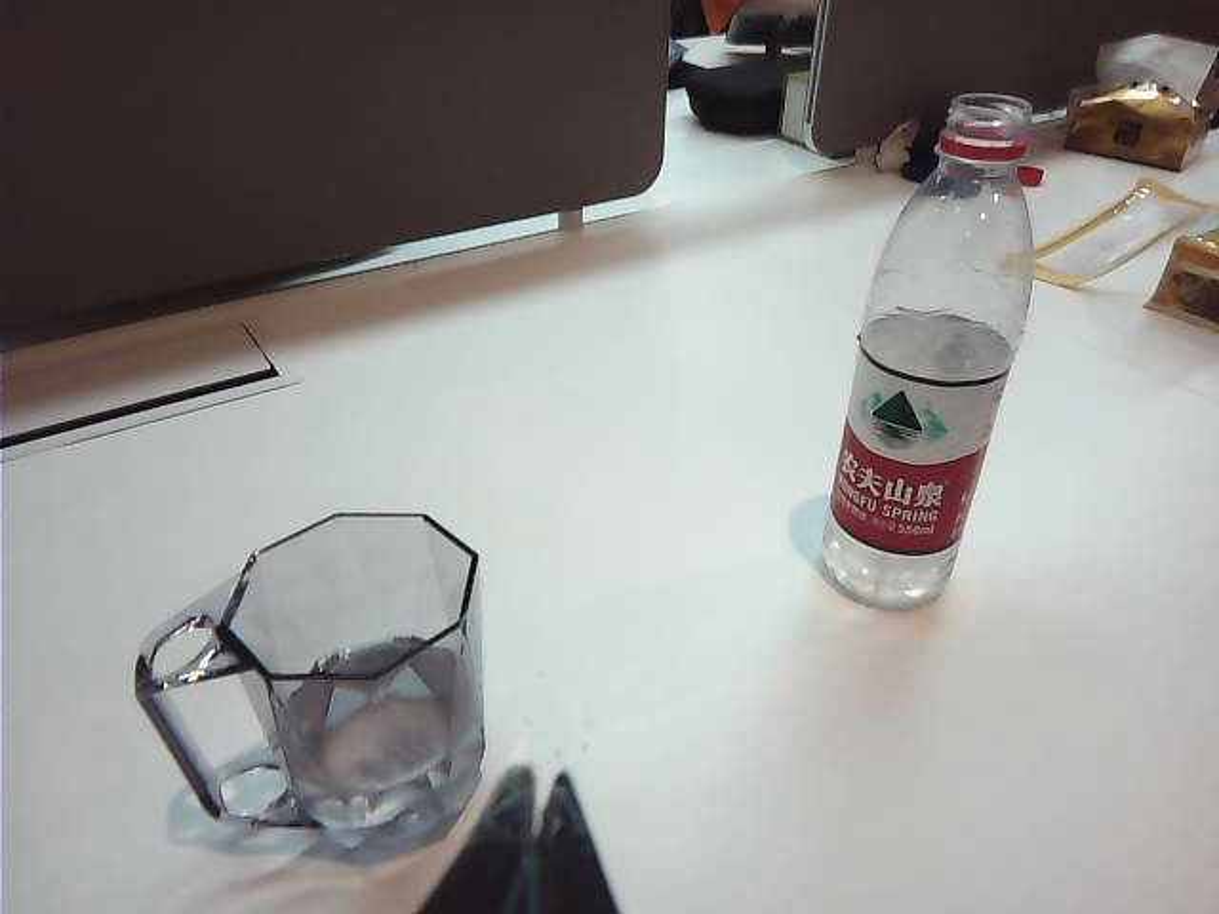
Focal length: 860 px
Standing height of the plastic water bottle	23 centimeters.
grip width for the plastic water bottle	6 centimeters.
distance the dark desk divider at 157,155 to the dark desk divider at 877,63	74 centimeters.
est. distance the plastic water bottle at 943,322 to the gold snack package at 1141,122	94 centimeters.
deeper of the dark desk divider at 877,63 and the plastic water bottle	The dark desk divider.
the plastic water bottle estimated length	23 centimeters.
